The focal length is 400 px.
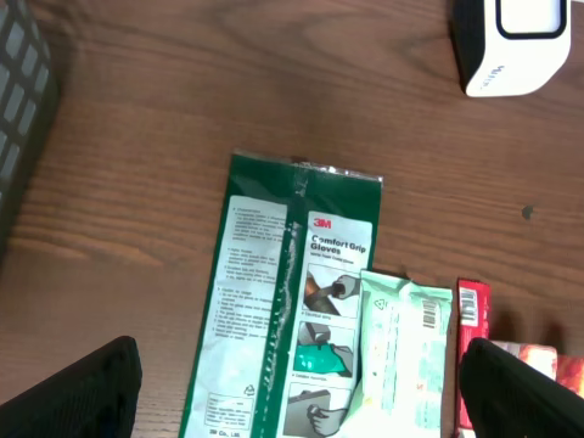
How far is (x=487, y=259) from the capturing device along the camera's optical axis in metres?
0.368

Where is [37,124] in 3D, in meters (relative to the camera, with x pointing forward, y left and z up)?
(0.323, 0.208, 0.077)

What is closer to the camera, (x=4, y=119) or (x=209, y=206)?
(x=4, y=119)

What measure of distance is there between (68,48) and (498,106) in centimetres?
42.9

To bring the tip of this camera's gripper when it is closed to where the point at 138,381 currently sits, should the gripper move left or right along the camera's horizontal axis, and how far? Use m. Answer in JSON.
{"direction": "left", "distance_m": 0.039}

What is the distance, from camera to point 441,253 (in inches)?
14.32

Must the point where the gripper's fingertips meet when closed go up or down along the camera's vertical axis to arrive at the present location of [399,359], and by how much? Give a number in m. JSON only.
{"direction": "down", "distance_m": 0.079}

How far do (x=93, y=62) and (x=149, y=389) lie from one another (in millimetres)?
296

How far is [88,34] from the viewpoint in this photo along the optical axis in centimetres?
37.5

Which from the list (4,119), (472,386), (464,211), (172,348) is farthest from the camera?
(464,211)

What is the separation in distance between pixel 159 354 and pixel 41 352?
9.0 centimetres

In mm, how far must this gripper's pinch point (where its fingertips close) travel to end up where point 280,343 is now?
230

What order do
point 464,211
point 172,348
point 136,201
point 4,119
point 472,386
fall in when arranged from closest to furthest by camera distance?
point 472,386
point 4,119
point 172,348
point 136,201
point 464,211

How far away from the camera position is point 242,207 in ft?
1.141

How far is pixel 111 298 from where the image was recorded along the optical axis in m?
0.322

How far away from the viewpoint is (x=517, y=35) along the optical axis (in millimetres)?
353

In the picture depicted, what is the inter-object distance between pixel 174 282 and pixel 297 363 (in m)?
0.120

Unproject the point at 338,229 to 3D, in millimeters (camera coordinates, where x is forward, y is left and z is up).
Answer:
(351, -42, -9)

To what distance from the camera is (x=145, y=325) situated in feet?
1.051

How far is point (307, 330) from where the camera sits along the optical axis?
1.052 ft

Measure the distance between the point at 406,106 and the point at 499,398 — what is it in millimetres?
361

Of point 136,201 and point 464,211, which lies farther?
point 464,211

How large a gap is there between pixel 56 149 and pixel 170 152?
0.320ft

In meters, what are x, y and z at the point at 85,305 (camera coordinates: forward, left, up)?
(0.319, 0.166, -0.070)

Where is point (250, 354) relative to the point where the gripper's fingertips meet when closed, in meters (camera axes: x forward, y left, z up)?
(0.216, 0.033, -0.073)

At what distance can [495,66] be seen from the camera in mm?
364

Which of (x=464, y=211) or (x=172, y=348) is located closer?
(x=172, y=348)
